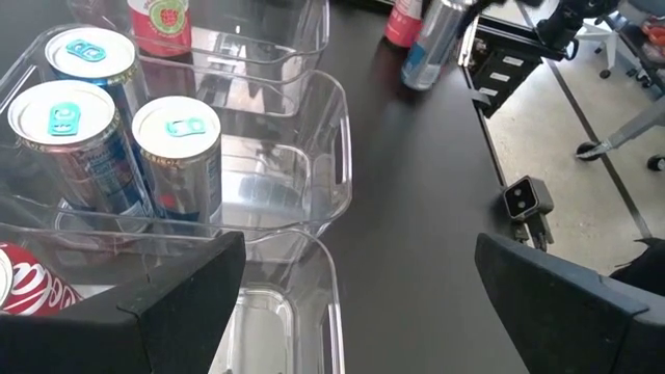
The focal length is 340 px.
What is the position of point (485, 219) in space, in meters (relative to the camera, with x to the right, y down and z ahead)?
(0.189, 0.036, 0.422)

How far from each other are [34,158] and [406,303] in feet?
1.030

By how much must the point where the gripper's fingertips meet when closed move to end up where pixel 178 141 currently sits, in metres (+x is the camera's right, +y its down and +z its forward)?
(-0.107, -0.049, 0.098)

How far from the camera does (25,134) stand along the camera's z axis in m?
0.184

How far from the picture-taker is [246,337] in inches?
11.12

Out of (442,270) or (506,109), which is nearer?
(442,270)

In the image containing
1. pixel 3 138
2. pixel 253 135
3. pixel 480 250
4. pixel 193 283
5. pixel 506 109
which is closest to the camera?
pixel 193 283

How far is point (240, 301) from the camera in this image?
296 millimetres

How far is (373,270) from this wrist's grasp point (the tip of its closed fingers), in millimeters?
246

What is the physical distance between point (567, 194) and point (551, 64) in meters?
1.329

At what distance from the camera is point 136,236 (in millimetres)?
257

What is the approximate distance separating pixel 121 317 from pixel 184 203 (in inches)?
7.90

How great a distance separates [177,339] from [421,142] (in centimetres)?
44.1

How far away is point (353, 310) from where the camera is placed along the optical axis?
0.319 meters

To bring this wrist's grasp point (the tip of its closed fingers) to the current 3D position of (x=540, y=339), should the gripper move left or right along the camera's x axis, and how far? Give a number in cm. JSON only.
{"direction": "right", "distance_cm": 3.9}

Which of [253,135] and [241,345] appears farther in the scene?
[253,135]

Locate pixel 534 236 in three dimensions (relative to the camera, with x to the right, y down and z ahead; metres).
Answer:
(0.242, 0.055, 0.406)

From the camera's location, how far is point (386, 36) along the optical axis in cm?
59.5

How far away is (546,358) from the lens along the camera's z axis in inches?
3.10

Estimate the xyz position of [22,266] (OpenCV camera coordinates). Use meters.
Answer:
(-0.156, 0.038, 0.166)

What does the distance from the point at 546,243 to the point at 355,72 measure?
350 mm

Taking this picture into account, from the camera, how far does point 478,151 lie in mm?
491

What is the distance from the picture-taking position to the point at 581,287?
69 millimetres

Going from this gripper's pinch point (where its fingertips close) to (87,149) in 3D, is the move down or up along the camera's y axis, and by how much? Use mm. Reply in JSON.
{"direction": "up", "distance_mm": 44}

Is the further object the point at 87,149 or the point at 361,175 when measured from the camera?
the point at 361,175

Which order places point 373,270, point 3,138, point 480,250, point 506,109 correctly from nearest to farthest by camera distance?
point 480,250
point 3,138
point 373,270
point 506,109

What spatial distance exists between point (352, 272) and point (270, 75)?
293 millimetres
